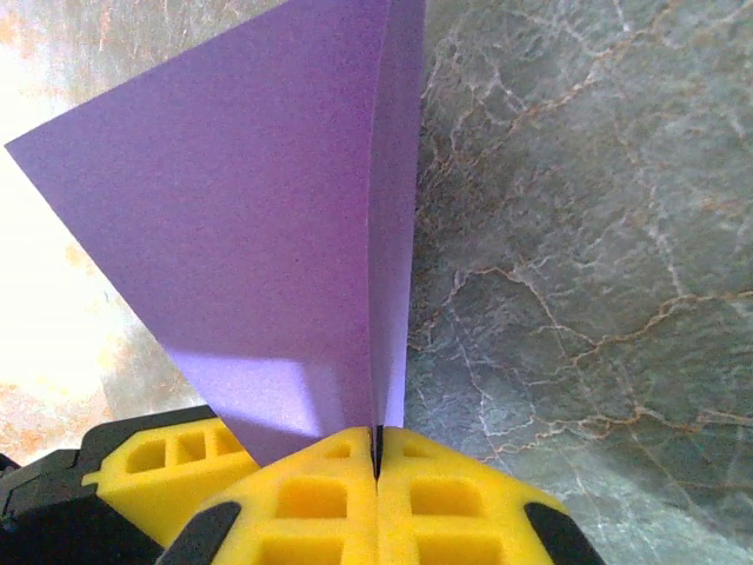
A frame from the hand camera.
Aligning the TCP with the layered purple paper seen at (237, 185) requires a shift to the left.
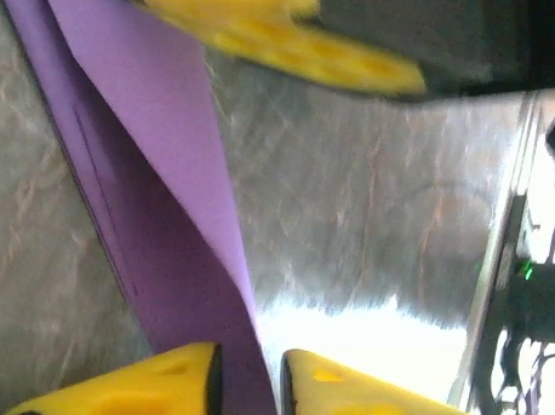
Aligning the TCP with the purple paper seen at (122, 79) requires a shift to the left.
